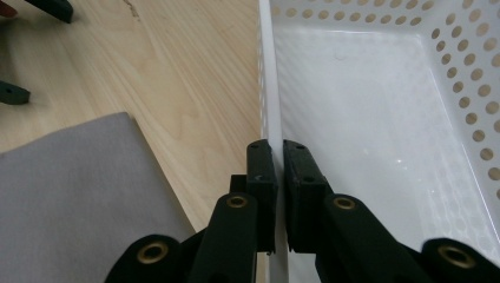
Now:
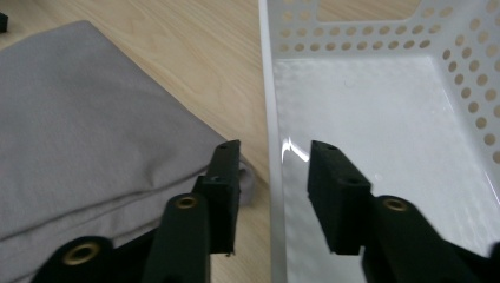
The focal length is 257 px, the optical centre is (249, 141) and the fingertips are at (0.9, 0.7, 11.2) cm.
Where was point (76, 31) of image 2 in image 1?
[117, 125]
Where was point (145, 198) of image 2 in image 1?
out of view
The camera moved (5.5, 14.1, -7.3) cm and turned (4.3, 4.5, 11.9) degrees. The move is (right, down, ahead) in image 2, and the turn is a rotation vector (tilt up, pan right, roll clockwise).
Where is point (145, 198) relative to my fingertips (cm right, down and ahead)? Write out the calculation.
Same point in image 1: out of view, so can't triangulate
Estimated depth ≈ 16.4 cm
Right of the camera = (x - centre x) × depth / focal length = (145 - 249) × 16.4 / 257 = -6.6 cm
Down from the camera = (y - centre y) × depth / focal length = (198 - 141) × 16.4 / 257 = 3.6 cm
Offset = (right, down, depth) - fingertips = (-6.6, 3.6, 16.4) - (0.9, 0.7, 11.2) = (-7.5, 2.9, 5.2) cm
Would the fingertips close on that exact spot? no
